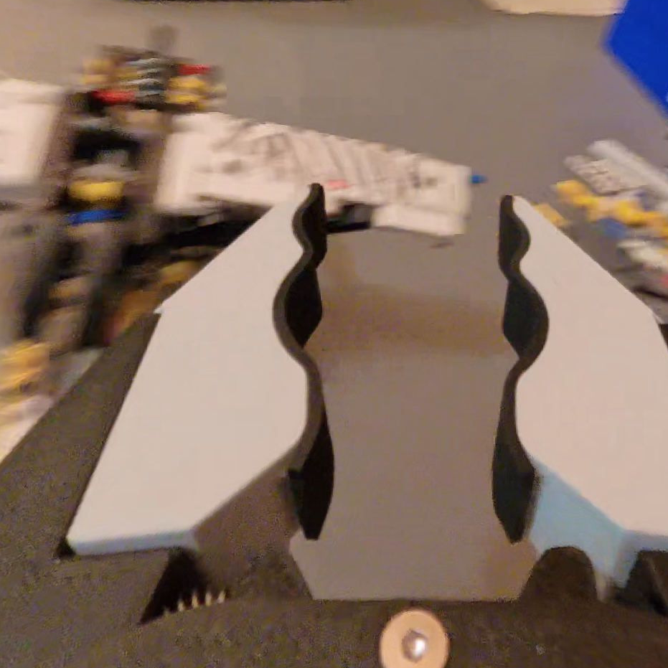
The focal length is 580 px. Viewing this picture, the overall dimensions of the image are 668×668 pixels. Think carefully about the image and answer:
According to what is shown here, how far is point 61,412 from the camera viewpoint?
0.282ft

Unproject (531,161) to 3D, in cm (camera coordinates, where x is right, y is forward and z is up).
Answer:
(14.7, 39.2, 12.9)

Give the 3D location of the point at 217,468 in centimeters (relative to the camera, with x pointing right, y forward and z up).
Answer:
(-1.3, 7.6, -1.5)

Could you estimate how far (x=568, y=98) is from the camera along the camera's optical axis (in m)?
0.456

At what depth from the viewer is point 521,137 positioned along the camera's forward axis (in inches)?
16.07

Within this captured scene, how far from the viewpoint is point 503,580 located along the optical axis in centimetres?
23.3

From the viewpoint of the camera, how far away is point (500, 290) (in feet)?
1.041

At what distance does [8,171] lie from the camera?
0.189 metres

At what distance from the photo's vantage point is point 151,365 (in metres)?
0.091

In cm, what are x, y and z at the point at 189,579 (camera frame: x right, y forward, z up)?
(-1.4, 6.9, -2.5)

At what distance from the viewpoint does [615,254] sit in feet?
1.139

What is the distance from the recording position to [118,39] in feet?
1.269
